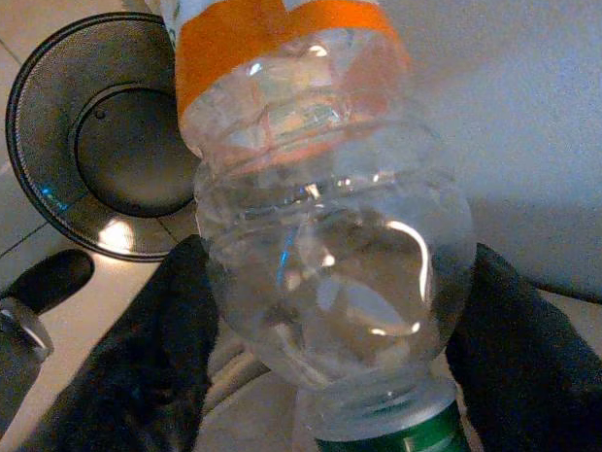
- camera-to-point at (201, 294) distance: 7.8cm
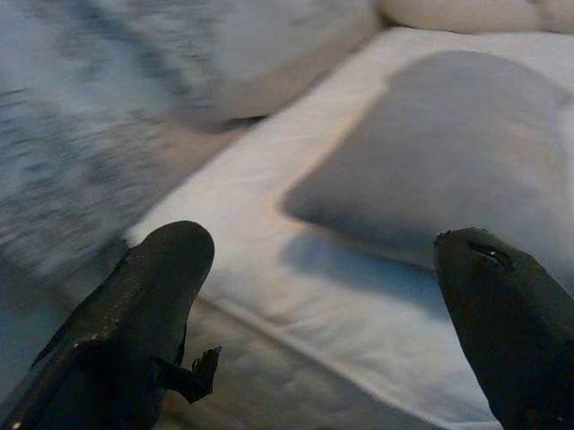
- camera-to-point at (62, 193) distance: 41.4cm
